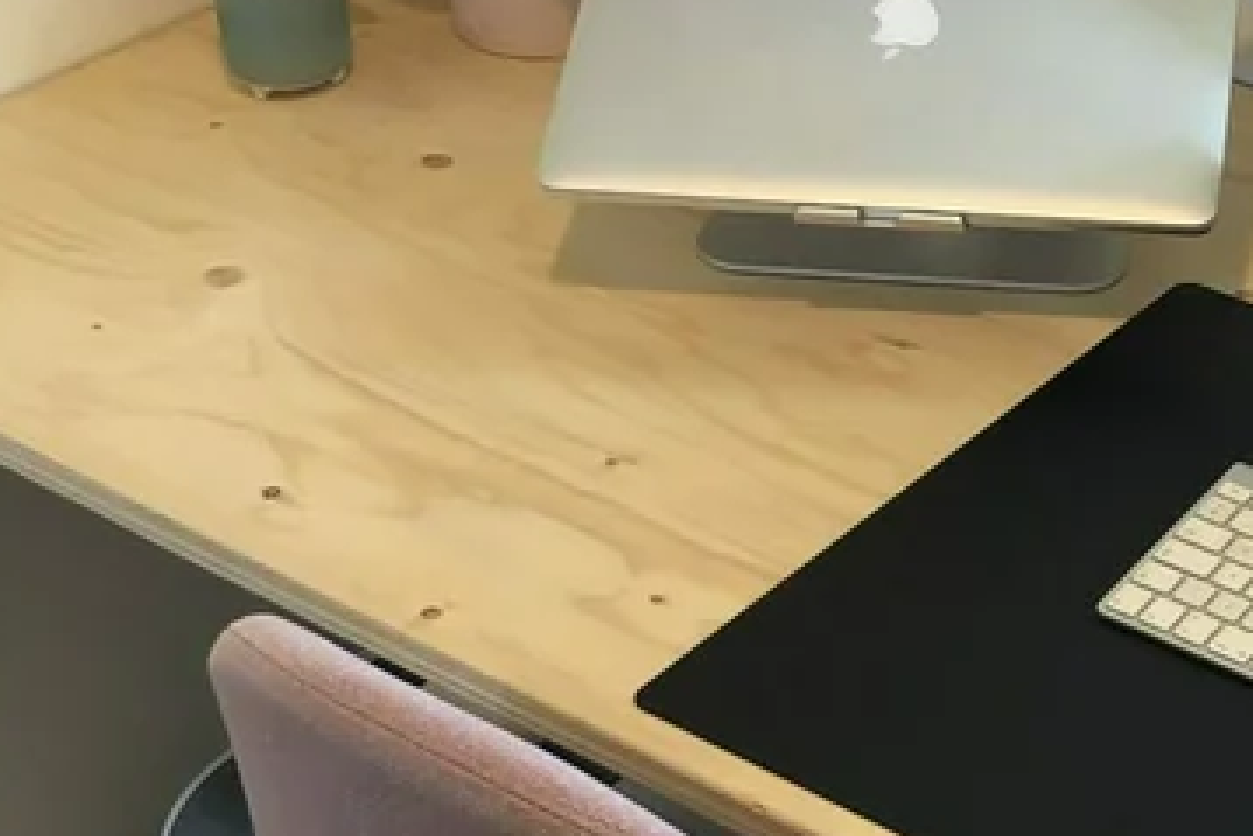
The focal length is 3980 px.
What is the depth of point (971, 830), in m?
1.715
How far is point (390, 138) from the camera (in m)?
2.197
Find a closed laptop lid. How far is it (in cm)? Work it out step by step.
Pixel: (904, 43)
Edge pixels: (575, 36), (1233, 43)
Size in pixels = √((1233 - 575)² + (43 - 36)²) = 658 px
Physical size ≈ 34.3 cm
Depth = focal length × physical size / size in pixels = 3980 × 34.3 / 658 = 207.5 cm
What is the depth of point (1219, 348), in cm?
203.6
